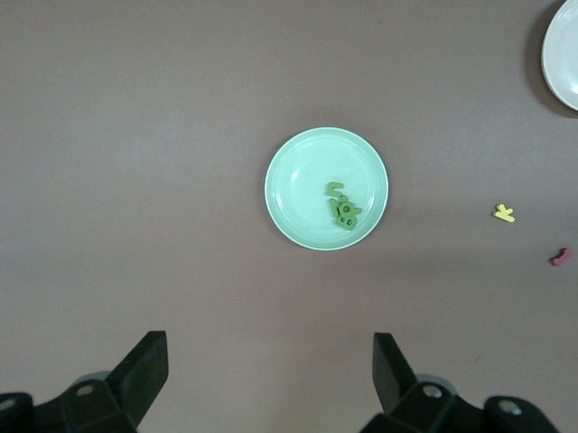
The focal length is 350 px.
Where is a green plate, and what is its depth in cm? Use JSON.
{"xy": [320, 157], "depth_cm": 58.1}
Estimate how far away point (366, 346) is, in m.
0.63
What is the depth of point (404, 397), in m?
0.11
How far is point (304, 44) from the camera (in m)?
0.56
